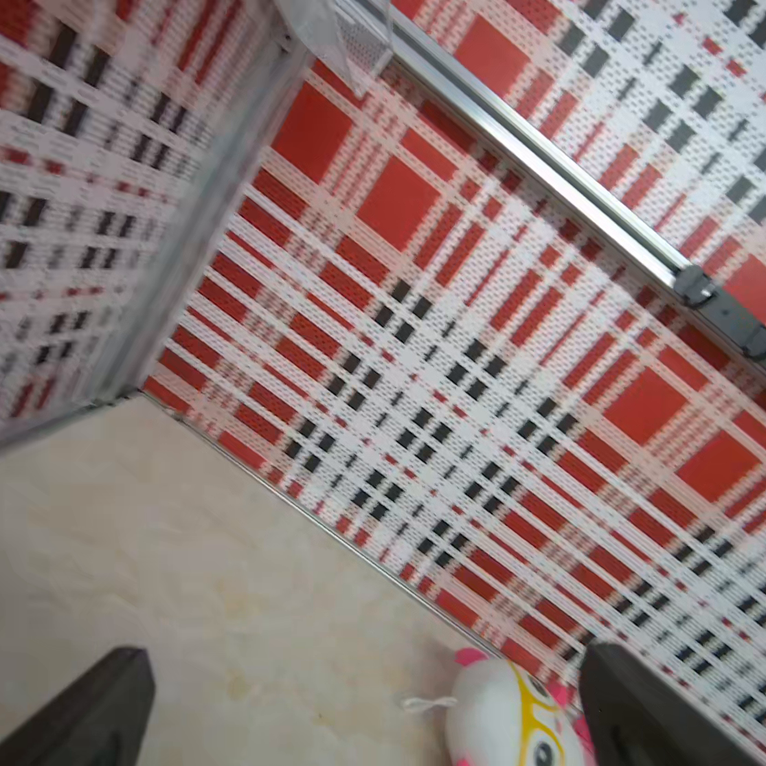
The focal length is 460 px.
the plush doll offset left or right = Right by 12.7 cm.
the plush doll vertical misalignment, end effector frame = Down by 30.9 cm.
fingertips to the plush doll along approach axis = 14.6 cm.
